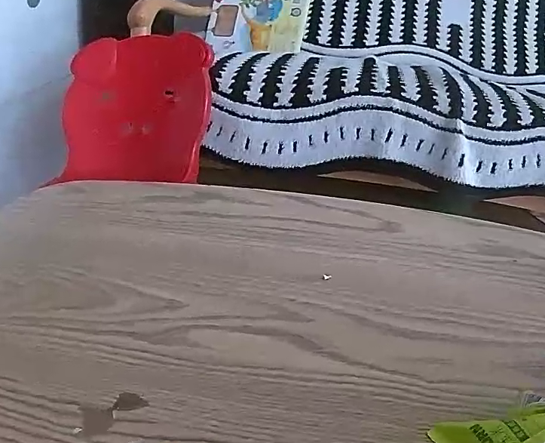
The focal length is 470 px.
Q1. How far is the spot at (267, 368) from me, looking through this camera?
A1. About 25.4 centimeters from the camera.

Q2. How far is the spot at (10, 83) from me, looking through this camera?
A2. About 116.1 centimeters from the camera.

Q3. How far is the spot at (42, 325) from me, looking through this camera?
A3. About 28.7 centimeters from the camera.

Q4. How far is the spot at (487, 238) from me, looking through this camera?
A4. About 39.3 centimeters from the camera.

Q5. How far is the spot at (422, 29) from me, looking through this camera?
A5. About 126.1 centimeters from the camera.

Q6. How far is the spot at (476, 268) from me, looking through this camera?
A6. About 35.0 centimeters from the camera.

